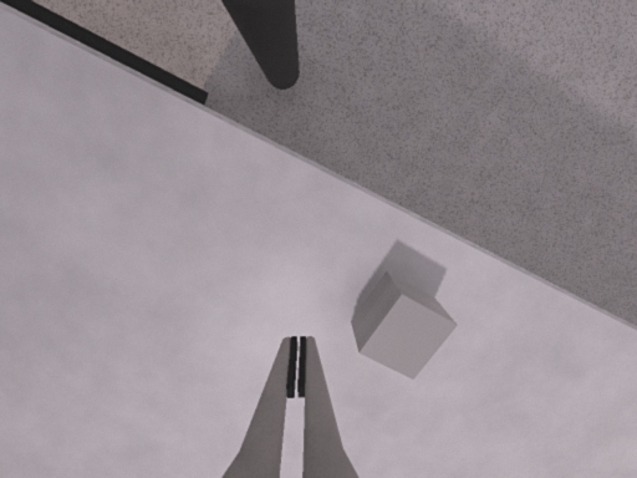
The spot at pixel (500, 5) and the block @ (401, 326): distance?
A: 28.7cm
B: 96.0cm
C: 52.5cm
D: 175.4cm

B: 96.0cm

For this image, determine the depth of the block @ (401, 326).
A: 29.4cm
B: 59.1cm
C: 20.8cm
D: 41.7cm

C: 20.8cm

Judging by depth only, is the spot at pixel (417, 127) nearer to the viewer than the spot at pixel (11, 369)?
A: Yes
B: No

B: No

